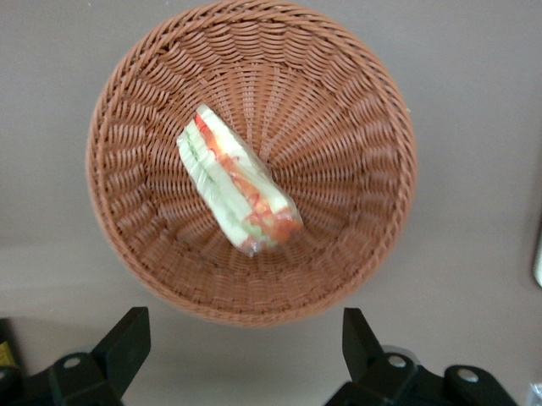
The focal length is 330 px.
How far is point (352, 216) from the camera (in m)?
0.34
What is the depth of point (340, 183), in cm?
33.6
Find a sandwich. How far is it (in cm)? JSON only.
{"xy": [237, 187], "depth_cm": 24.3}
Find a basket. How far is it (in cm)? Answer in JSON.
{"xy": [373, 110], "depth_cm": 29.4}
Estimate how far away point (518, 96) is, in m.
0.32
